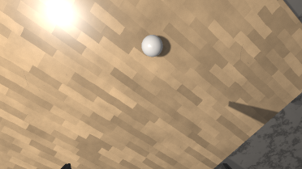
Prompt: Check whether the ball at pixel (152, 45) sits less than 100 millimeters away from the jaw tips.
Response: No.

